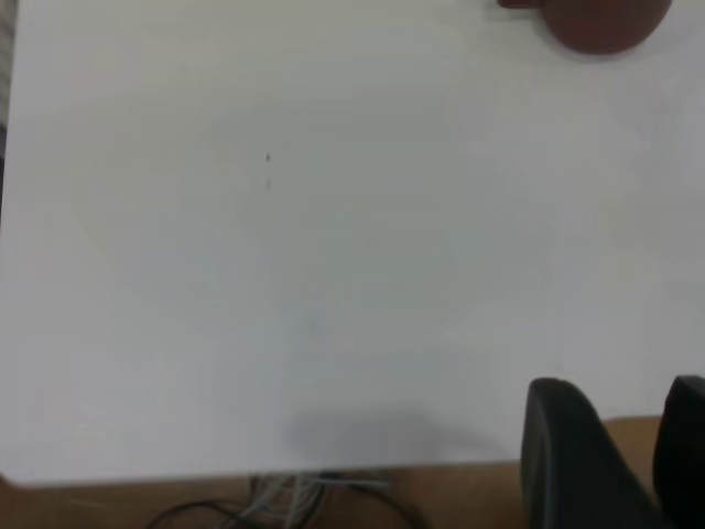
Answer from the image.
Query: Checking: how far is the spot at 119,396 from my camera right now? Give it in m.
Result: 0.505 m
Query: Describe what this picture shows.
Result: A mostly bare white surface seen from above, with part of a dark reddish-brown object at the top, black gripper fingers at the lower right and cables below the near edge.
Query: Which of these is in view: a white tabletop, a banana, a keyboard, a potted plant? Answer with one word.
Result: Tabletop
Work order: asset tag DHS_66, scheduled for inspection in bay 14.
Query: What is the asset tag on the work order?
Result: DHS_66
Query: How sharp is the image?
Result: Slightly blurry
